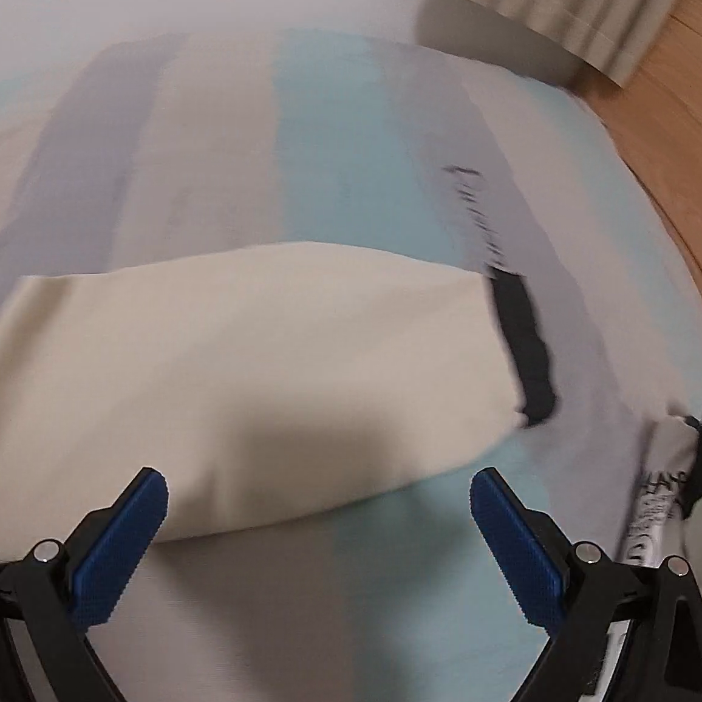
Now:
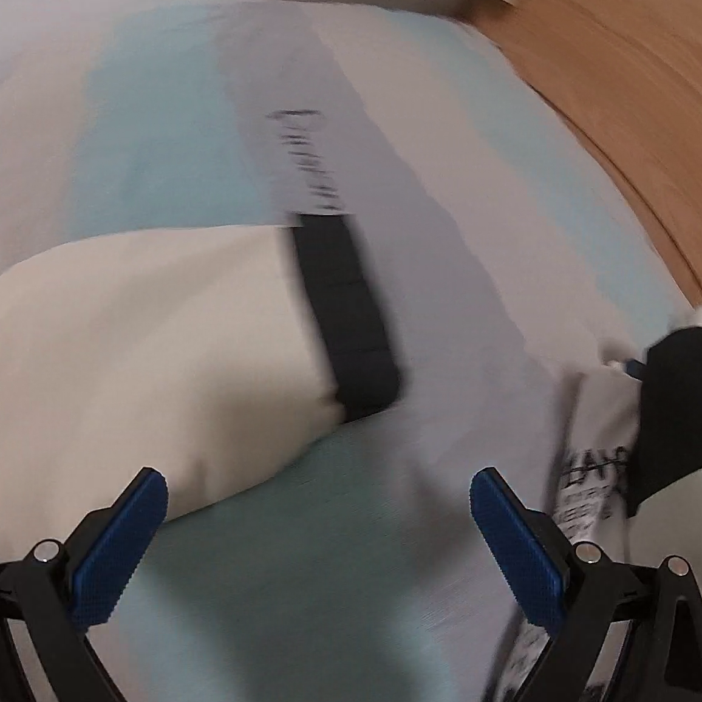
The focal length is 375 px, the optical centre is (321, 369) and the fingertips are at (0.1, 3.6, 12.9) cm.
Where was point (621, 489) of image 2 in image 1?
[679, 501]
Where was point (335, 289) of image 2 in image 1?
[521, 332]
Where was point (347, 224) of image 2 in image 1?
[523, 282]
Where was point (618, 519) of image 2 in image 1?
[677, 520]
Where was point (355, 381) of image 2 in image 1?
[536, 399]
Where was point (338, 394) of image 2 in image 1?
[525, 406]
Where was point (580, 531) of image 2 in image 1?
[653, 524]
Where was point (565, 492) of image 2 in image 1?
[643, 498]
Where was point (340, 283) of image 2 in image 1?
[523, 328]
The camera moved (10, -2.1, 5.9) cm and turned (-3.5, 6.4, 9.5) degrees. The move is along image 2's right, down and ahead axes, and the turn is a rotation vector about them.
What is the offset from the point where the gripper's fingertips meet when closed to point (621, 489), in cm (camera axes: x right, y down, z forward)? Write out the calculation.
In image 1: (679, 501)
Lens distortion: large, but it has little effect on this depth
With the camera's turn undone = (679, 501) rotated by (3.5, -6.4, -9.5) degrees = (615, 414)
Shift in y = 414 − 489 = -75 px
Pixels from centre = 414 − 369 = 45 px
Depth = (focal length × move down − pixels from centre × move ahead) ÷ shift = (375 × (-2.1) − 45 × 5.9) ÷ (-75) = (-787.5 − 265.5) ÷ (-75) = -1053 ÷ (-75) = 14.0 cm
Right of the camera ≈ 15.5 cm
Down from the camera ≈ 6.2 cm
From the fingertips = (right, down, depth) − fingertips = (15.5, 6.2, 14.0) − (0.1, 3.6, 12.9) = (15.4, 2.6, 1.1) cm
Is that point where the fingertips would close? no
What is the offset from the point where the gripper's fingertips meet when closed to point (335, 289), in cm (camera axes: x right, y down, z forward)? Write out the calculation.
In image 1: (521, 332)
Lens distortion: too large to triangulate
Depth by eye ≈ 19.4 cm
Right of the camera = (x − centre x) × depth ÷ focal length = (335 − 321) × 19.4 ÷ 375 = 0.7 cm
Down from the camera = (y − centre y) × depth ÷ focal length = (289 − 369) × 19.4 ÷ 375 = -4.1 cm
From the fingertips = (right, down, depth) − fingertips = (0.7, -4.1, 19.4) − (0.1, 3.6, 12.9) = (0.6, -7.7, 6.5) cm
Is that point where the fingertips would close? no
